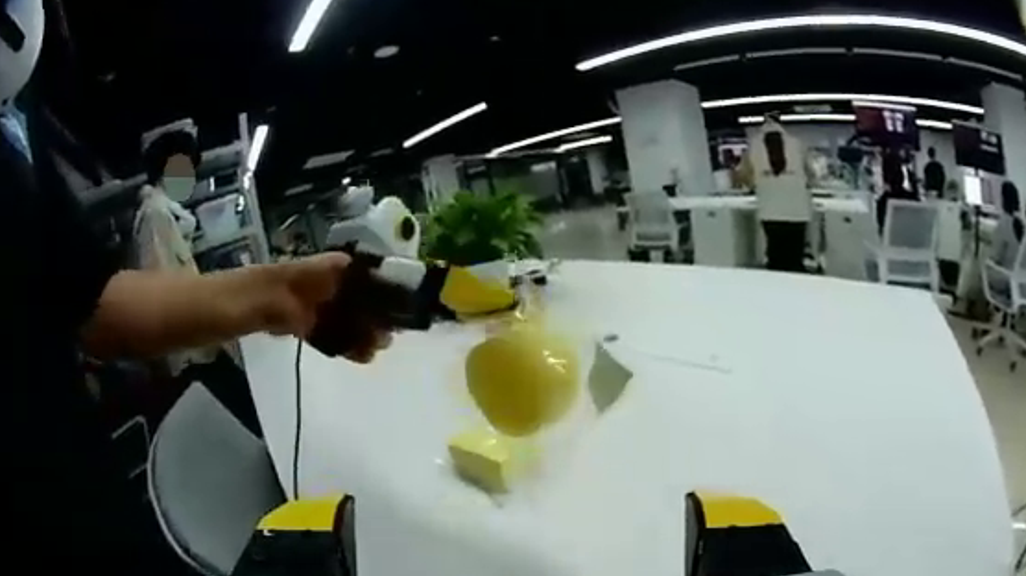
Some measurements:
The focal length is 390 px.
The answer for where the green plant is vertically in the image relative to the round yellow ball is up.
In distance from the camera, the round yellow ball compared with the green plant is closer.
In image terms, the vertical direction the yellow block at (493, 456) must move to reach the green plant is up.
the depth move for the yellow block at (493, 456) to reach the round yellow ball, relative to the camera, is closer
